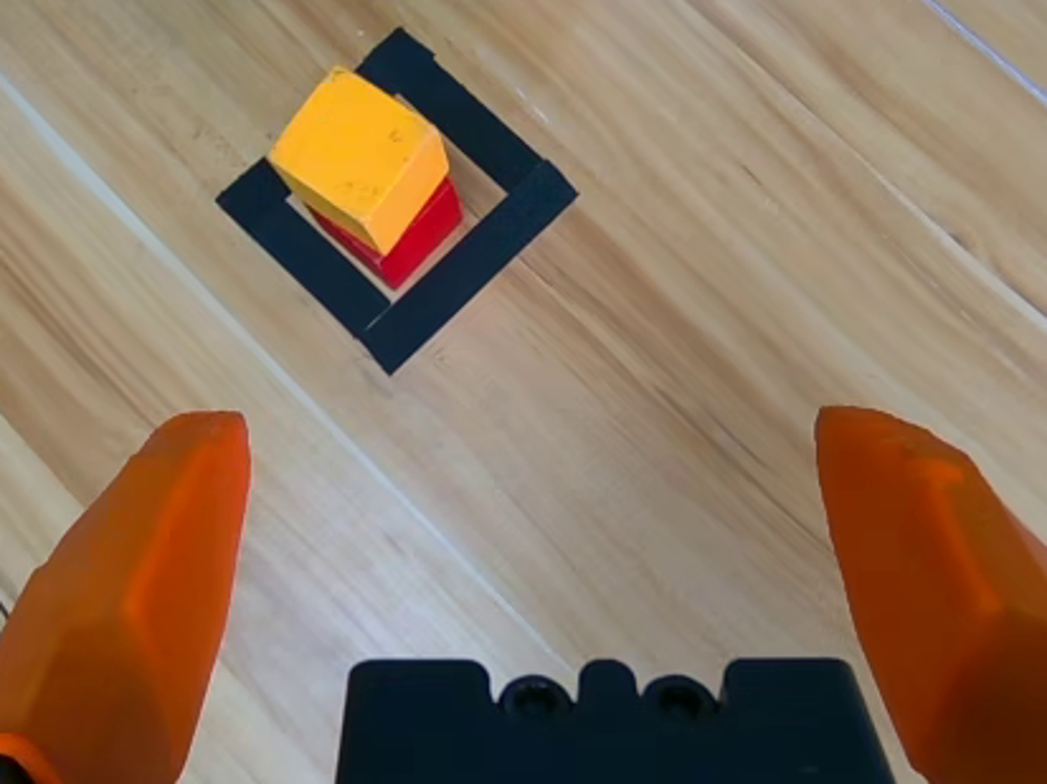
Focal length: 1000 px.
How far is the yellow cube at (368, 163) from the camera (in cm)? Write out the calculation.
True span: about 4.8 cm
Opposite edges: (300, 114), (423, 203)
Span in the image = sqrt((423 - 300)^2 + (203 - 114)^2) = 152 px
Depth = focal length * true span / span in the image = 1000 * 4.8 / 152 = 31.6 cm
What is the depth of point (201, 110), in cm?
40.4
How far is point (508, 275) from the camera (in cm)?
38.6
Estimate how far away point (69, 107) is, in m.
0.407
